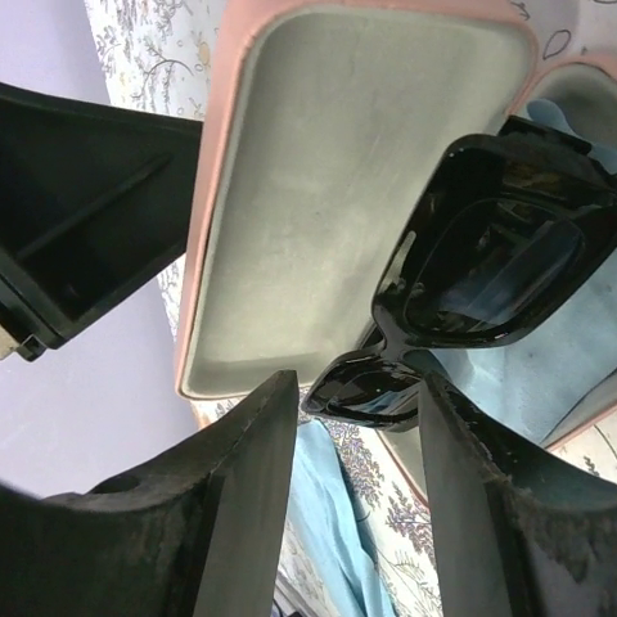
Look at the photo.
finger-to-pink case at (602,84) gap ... 0.093 m
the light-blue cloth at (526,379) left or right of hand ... Right
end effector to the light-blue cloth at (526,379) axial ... 0.012 m
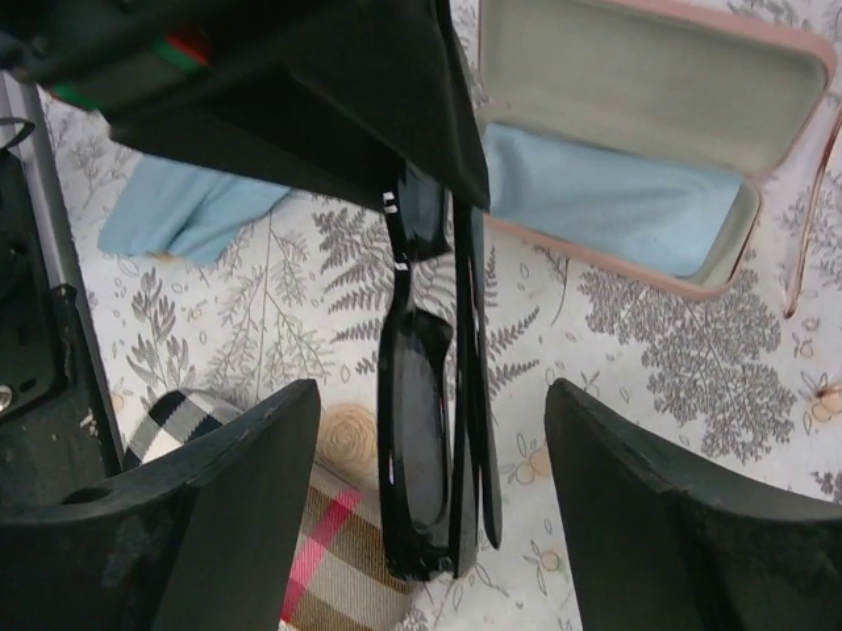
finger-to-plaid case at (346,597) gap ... 0.127 m
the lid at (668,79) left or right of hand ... Right
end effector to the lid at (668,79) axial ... 0.176 m
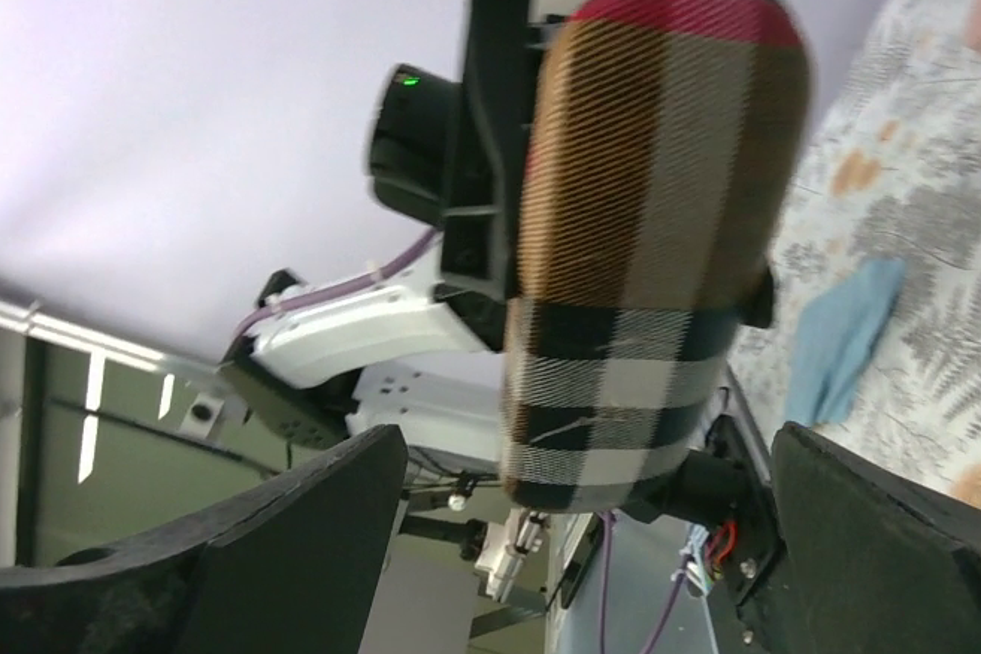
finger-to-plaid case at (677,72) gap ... 0.079 m
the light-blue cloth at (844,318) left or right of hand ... Right
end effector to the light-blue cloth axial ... 0.264 m
